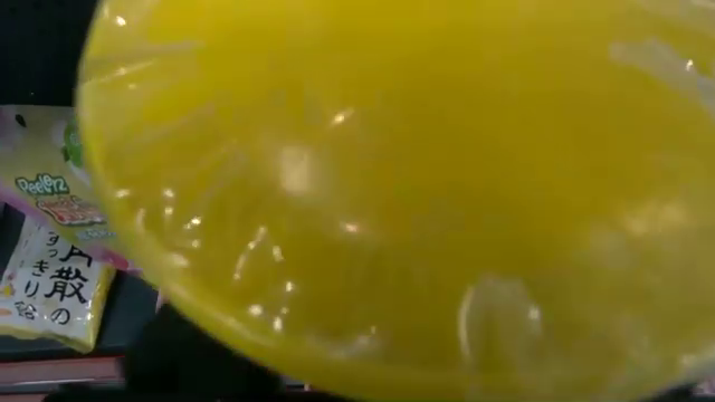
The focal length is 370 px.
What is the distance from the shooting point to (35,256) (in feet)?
1.276

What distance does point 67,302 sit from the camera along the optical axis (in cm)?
36.9

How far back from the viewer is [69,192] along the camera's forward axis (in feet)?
0.826

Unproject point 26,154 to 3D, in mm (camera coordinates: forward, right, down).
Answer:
(245, -220, -32)

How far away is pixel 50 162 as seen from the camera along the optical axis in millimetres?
240

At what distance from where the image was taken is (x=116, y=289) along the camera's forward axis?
385 mm

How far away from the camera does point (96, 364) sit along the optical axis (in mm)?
366

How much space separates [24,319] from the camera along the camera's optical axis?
14.66 inches

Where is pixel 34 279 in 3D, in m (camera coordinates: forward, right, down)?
(0.379, -0.332, 0.079)

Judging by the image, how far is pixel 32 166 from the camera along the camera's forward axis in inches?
9.78

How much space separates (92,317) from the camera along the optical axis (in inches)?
14.42
